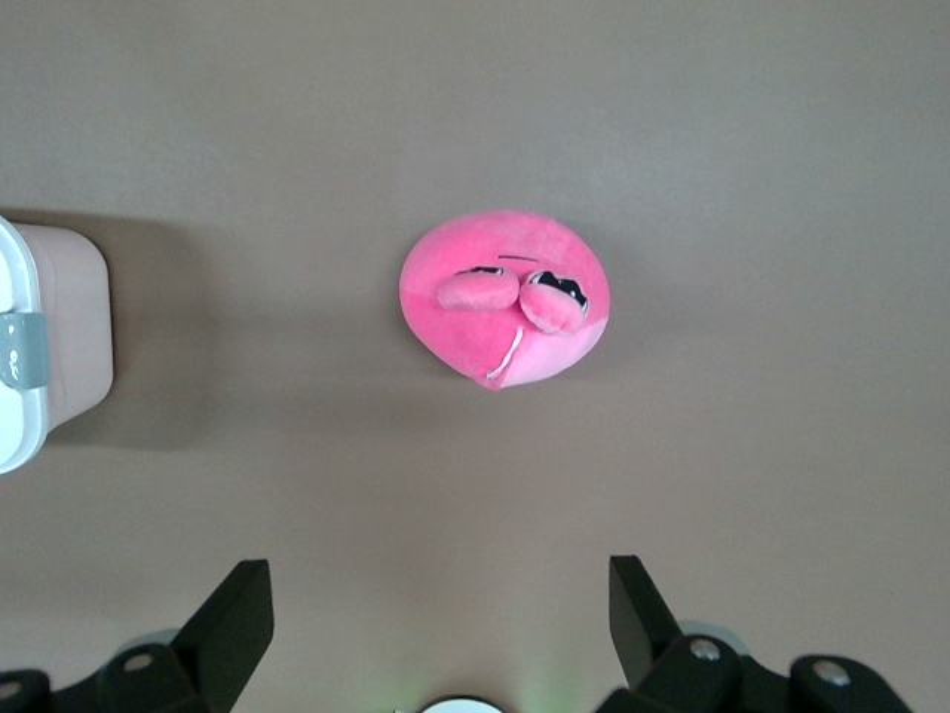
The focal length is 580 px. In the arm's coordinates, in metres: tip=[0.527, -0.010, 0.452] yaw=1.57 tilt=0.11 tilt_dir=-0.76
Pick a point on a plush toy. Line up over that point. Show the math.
Plush toy: at (502, 290)
Spot straight below the gripper: (489, 356)
Gap right in the picture ≈ 0.012 m
Gap up in the picture ≈ 0.058 m
Picture right, in the arm's axes = (cos(yaw), sin(yaw)) = (cos(1.57), sin(1.57)) = (0.001, 1.000)
Picture up, in the arm's axes = (-sin(yaw), cos(yaw)) = (-1.000, 0.001)
Move = gap right · picture right + gap up · picture up = 0.012 · (0.001, 1.000) + 0.058 · (-1.000, 0.001) = (-0.058, 0.012) m
Goal = tip + move = (0.527, -0.010) + (-0.058, 0.012) = (0.469, 0.002) m
Length of the move = √((-0.058)² + 0.012²) = 0.059 m
Lined up already (within 0.02 m)? 0.059 ≥ 0.02, so no
